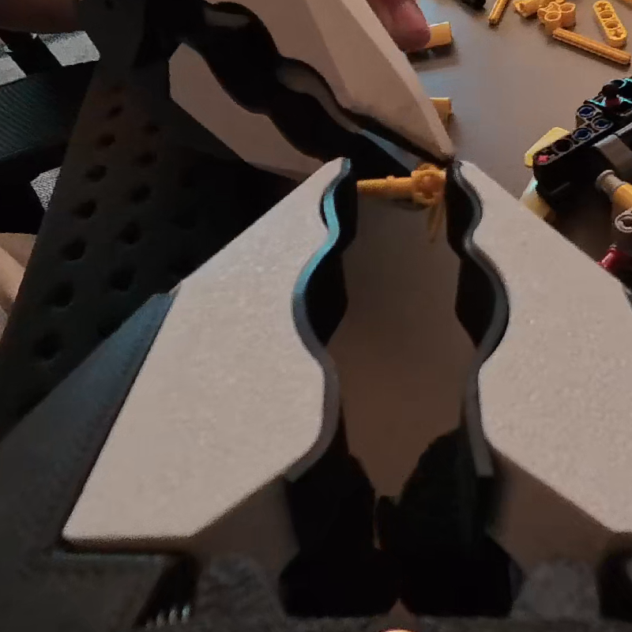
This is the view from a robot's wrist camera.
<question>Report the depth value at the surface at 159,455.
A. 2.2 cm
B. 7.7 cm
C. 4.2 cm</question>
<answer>B</answer>
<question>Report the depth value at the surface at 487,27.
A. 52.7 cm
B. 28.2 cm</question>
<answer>B</answer>
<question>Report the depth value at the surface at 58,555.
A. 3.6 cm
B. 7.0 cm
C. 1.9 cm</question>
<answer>B</answer>
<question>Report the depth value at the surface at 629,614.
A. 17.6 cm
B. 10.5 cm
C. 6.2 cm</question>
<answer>C</answer>
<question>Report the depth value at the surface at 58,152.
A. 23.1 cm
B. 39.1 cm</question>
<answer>B</answer>
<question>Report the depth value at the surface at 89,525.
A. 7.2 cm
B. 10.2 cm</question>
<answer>A</answer>
